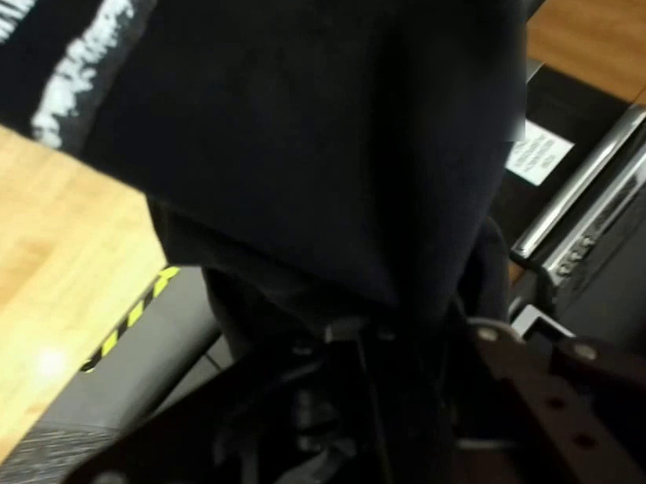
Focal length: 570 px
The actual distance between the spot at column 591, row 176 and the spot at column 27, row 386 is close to 7.4 feet.
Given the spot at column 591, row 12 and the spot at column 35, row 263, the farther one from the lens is the spot at column 591, row 12.
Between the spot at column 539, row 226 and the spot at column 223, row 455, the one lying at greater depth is the spot at column 539, row 226.
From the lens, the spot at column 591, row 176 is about 7.3 feet away.
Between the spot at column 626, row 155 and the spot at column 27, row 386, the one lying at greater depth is the spot at column 626, row 155.
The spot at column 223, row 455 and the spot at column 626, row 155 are 8.2 feet apart.
